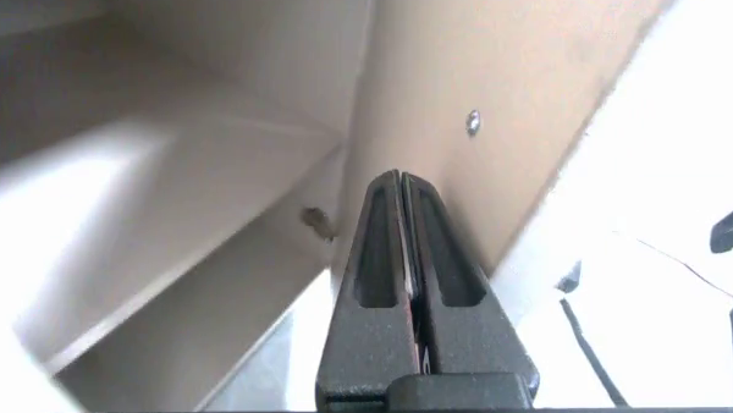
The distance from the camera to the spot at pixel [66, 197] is 36.1 cm.
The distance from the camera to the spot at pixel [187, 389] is 50.3 cm.
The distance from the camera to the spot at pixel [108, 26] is 57.7 cm.
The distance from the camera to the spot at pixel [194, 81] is 52.8 cm.
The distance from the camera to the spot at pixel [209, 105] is 49.7 cm.
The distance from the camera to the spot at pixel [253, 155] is 45.2 cm.
